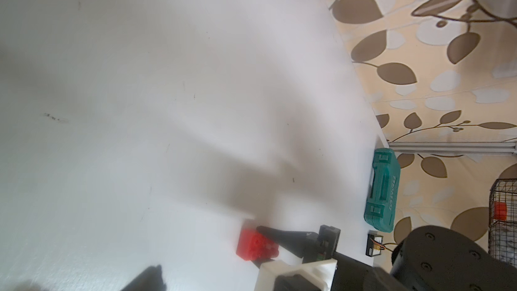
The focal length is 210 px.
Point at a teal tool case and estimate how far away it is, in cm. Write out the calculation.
Pixel: (380, 206)
Endpoints: (377, 229), (387, 148)
Size in the image = sqrt((387 - 377)^2 + (229 - 148)^2) = 82 px
Real size ≈ 24.8 cm
Depth = focal length * real size / size in the image = 210 * 24.8 / 82 = 63.5 cm
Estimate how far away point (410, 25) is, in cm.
43.8
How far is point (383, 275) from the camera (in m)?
0.085
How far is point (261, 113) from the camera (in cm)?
28.9
